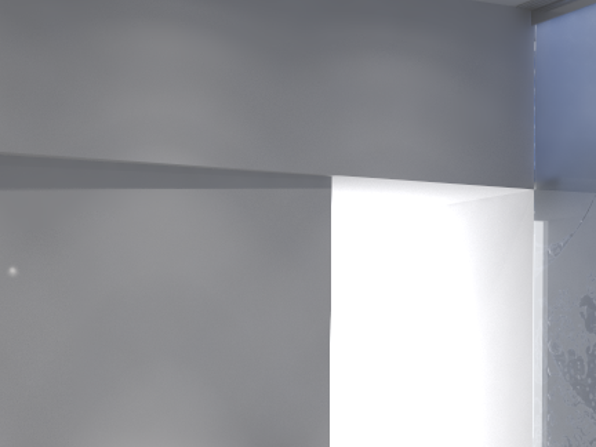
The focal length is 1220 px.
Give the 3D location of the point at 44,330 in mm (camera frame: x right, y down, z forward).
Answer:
(-885, 372, 4216)

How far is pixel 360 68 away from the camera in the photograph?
4856mm

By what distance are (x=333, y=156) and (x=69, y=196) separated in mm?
1059

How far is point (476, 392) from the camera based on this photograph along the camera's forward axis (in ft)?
18.0

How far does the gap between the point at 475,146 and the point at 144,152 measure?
145cm

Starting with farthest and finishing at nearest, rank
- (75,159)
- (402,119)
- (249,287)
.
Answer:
(402,119) → (249,287) → (75,159)

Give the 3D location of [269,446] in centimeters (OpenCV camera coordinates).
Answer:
(-11, 84, 457)

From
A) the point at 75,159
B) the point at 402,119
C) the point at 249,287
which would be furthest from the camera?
the point at 402,119

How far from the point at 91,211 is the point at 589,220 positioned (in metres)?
1.94

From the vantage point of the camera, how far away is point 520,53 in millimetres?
5246

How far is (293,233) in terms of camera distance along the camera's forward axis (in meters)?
4.69

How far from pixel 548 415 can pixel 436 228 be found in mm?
1186

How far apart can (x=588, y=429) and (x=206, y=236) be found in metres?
1.67

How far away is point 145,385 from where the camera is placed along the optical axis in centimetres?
437

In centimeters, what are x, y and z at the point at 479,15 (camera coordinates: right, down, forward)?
(73, -84, 515)

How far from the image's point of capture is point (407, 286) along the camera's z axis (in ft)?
19.9

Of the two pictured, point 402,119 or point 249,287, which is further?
point 402,119

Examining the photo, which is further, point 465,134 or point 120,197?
point 465,134

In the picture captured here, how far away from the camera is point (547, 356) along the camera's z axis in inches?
199

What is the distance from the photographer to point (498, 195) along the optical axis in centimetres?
543

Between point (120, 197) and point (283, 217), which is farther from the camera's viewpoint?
point (283, 217)

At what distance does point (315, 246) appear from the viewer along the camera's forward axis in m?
4.73

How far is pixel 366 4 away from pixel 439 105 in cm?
50
